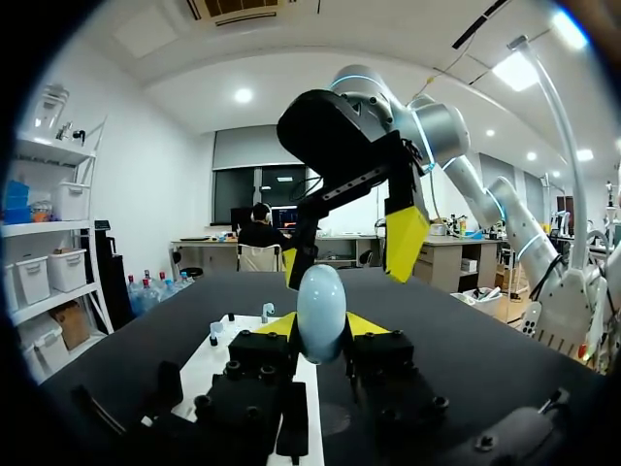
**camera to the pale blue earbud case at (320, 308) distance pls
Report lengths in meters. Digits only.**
0.09

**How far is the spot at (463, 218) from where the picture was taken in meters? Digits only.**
2.08

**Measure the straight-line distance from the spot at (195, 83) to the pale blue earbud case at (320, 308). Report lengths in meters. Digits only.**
2.50

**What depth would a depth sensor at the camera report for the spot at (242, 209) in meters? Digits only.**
2.55

